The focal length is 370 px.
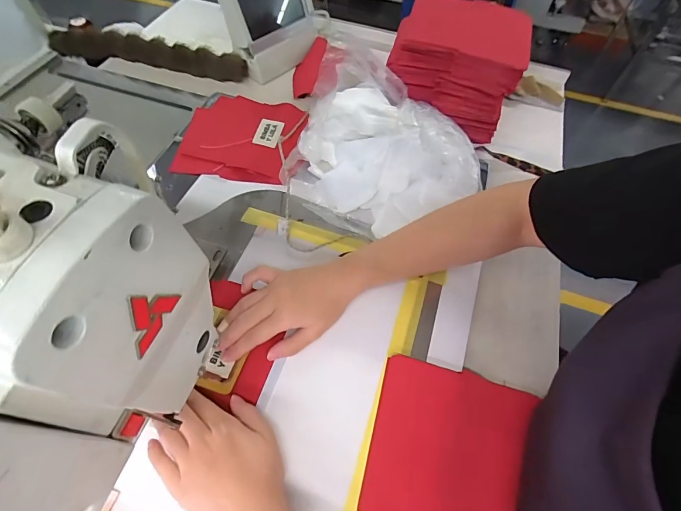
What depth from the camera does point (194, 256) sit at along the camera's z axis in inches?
8.64

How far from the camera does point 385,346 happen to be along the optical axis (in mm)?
387

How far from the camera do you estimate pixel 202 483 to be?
11.64 inches

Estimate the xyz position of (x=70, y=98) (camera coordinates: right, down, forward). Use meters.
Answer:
(-0.369, -0.215, 0.504)

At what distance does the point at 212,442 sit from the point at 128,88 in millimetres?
577

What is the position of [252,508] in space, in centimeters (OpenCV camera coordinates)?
(-6.8, 19.5, 28.5)

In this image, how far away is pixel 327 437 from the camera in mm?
354

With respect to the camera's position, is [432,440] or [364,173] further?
[364,173]

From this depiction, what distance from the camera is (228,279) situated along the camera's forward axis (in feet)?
1.408

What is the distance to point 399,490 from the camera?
32.8 cm

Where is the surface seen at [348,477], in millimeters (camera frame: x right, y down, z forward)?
(7, 201, 335)

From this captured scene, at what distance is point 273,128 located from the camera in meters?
0.544

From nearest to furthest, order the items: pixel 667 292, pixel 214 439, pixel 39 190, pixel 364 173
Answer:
pixel 39 190 → pixel 667 292 → pixel 214 439 → pixel 364 173

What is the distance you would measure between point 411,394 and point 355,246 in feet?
0.591

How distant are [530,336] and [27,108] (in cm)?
49.7

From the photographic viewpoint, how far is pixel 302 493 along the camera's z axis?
32.5cm

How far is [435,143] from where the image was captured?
0.488m

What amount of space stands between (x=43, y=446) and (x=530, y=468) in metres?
0.352

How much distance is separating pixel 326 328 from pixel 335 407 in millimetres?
78

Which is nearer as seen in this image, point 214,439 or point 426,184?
point 214,439

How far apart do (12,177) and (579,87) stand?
2.877 m

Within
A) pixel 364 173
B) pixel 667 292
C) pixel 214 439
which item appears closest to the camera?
pixel 667 292
